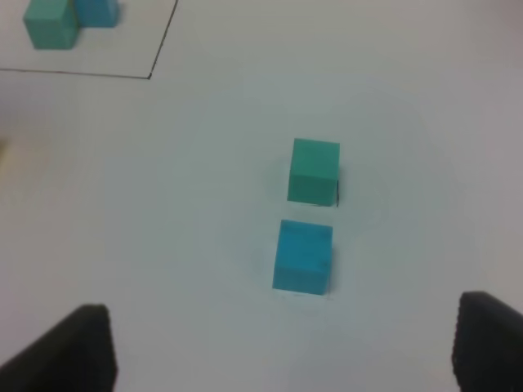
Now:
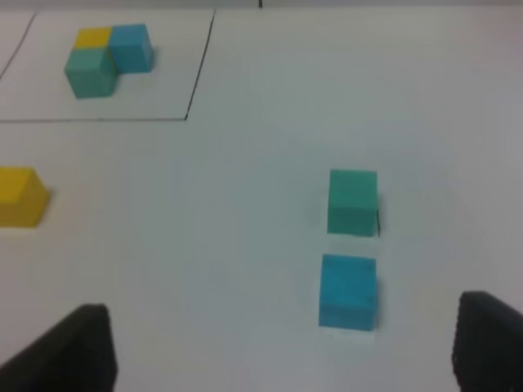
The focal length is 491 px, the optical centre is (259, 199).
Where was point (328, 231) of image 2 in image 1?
[288, 199]
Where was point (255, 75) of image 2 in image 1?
[223, 39]
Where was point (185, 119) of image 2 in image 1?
[148, 78]
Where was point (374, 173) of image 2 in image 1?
[337, 145]
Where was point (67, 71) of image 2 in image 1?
[26, 19]
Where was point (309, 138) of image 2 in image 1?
[274, 106]
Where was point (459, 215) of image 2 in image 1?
[414, 189]
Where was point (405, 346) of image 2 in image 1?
[355, 310]
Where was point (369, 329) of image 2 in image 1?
[321, 293]
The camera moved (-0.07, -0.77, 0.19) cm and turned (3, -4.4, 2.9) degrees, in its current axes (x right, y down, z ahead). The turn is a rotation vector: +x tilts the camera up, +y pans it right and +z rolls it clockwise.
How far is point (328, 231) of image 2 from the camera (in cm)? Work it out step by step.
Match in image 1: (288, 199)
Lens distortion: small
Corrected for the turn = (288, 199) rotated by (-3, 4.4, -2.9) degrees = (327, 222)
Parallax in y = 222 - 231 = -9 px, too small to triangulate
Depth ≈ 42.2 cm
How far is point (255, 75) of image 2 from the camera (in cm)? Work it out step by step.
Match in image 1: (223, 39)
Lens distortion: small
Corrected for the turn = (223, 39) rotated by (-3, 4.4, -2.9) degrees = (254, 68)
Parallax in y = 68 - 75 = -7 px, too small to triangulate
Depth ≈ 57.1 cm
